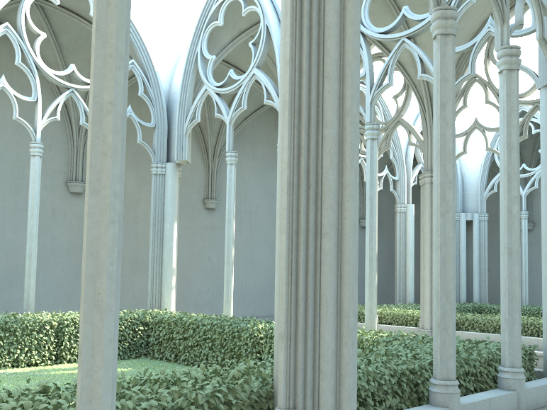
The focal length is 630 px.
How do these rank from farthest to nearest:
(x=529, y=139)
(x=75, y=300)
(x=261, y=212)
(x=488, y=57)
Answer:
(x=529, y=139) > (x=261, y=212) > (x=75, y=300) > (x=488, y=57)

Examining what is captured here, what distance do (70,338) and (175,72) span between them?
6766mm

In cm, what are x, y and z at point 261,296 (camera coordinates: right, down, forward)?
(-42, 310, 2121)

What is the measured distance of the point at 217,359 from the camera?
33.7 ft

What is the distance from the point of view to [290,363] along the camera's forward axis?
400 centimetres

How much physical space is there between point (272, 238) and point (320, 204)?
17.7 metres

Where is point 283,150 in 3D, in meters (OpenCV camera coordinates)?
(0.07, -0.36, 4.18)

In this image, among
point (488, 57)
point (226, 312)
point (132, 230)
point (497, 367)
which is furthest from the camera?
point (132, 230)

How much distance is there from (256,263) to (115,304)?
18122 mm

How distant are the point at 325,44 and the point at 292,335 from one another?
1939 millimetres

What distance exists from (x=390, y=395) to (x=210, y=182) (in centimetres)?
1478

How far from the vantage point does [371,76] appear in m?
9.92

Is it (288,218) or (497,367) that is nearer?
(288,218)

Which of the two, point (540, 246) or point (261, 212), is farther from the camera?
point (540, 246)

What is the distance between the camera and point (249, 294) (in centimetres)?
2085

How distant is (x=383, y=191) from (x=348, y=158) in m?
22.8

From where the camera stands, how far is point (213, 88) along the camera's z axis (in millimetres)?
12609

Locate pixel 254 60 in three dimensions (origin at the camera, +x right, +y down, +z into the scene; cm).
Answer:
(-35, -269, 1181)

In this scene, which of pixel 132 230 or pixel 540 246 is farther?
pixel 540 246

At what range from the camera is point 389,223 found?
87.8ft

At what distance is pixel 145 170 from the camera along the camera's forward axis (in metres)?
18.3

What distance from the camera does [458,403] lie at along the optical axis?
527 cm

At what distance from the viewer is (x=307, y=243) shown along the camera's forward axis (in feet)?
13.5
